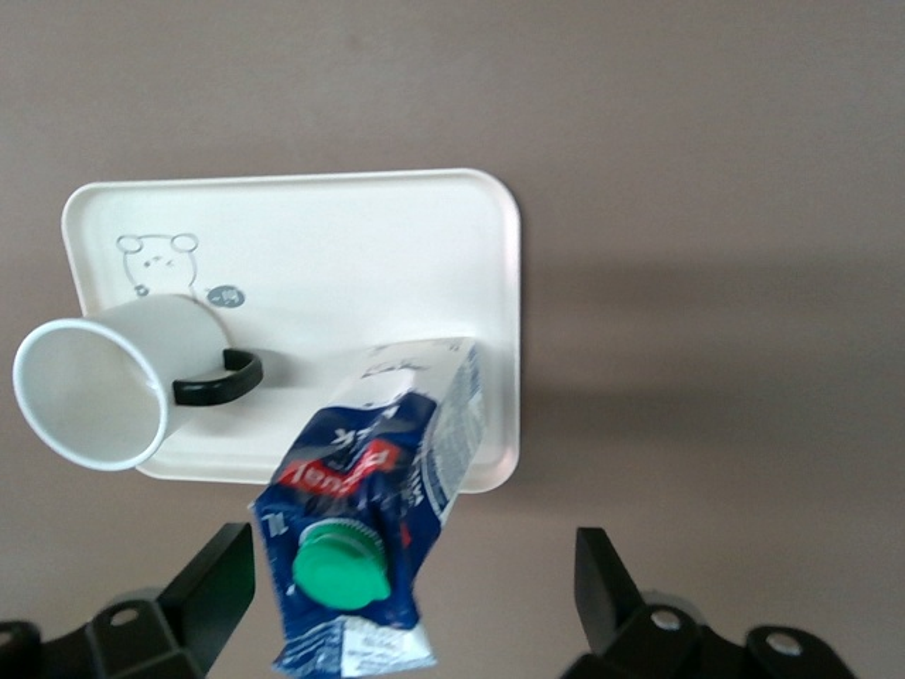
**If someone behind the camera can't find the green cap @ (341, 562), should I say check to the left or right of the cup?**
right

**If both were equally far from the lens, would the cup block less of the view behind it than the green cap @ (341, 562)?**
no

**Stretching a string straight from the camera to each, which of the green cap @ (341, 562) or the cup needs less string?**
the green cap

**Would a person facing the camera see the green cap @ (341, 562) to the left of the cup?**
yes

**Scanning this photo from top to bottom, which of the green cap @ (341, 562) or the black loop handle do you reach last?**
the green cap

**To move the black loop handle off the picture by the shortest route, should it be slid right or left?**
left

